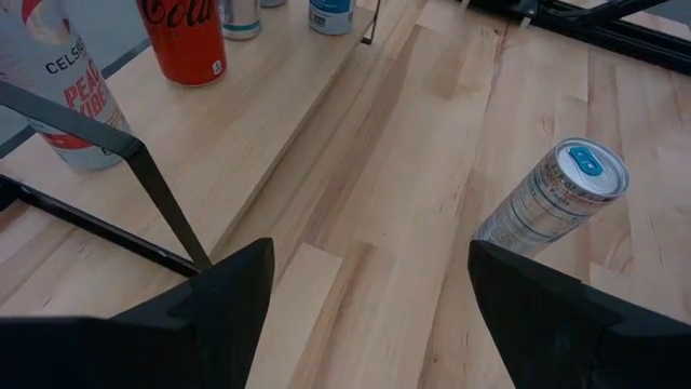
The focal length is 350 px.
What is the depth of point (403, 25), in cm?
54.9
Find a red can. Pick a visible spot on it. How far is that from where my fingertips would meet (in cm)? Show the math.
Where the fingertips would meet: at (380, 259), depth: about 11.0 cm
Red can: at (180, 21), depth: about 29.5 cm
Ahead = object depth - fingertip depth = 29.5 - 11.0 = 18.5 cm
Right of the fingertips: about -15.3 cm
Down from the fingertips: about -17.0 cm
Distance = sqrt(ahead^2 + right^2 + down^2) = sqrt(18.5^2 + (-15.3)^2 + (-17.0)^2) = 29.4 cm
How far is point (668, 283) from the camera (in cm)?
35.7
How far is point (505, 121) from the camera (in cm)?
45.8
